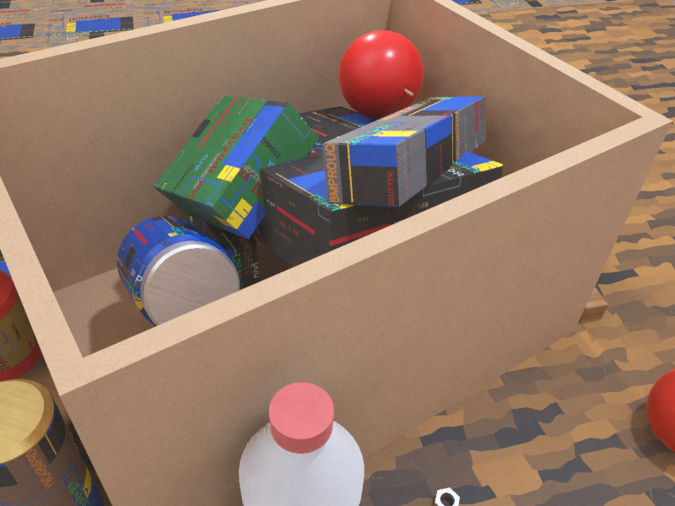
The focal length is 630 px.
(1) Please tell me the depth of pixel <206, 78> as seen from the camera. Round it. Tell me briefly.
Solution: 21 inches from the camera.
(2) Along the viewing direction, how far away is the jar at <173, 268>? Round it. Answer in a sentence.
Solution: That's 17 inches.
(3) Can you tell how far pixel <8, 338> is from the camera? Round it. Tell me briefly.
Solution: Around 19 inches.
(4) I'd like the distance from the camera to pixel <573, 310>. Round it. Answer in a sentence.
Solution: The depth is 21 inches.
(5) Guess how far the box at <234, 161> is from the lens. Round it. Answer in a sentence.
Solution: I'd say 18 inches.
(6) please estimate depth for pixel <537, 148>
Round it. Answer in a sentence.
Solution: It's roughly 20 inches from the lens.
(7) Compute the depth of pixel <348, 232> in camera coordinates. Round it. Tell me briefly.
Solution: About 16 inches.
